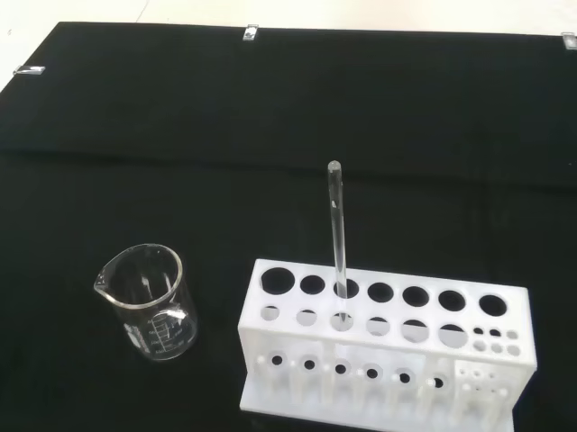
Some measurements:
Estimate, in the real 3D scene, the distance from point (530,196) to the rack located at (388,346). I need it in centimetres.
32.1 centimetres

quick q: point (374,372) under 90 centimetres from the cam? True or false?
True

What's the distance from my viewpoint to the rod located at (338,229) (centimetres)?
38.0 centimetres

